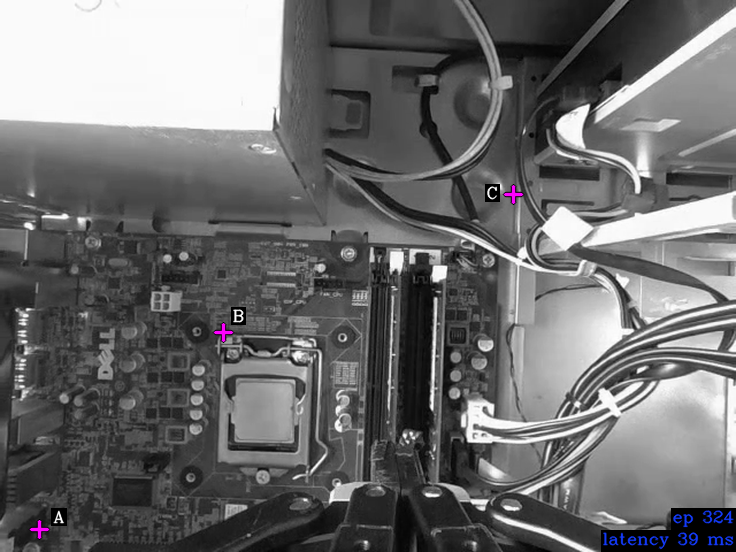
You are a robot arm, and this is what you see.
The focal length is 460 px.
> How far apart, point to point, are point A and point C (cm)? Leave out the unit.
30.5
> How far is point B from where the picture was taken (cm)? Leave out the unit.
23.7
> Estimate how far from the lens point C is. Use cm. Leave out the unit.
25.3
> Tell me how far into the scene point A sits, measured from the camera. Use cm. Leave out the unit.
23.0
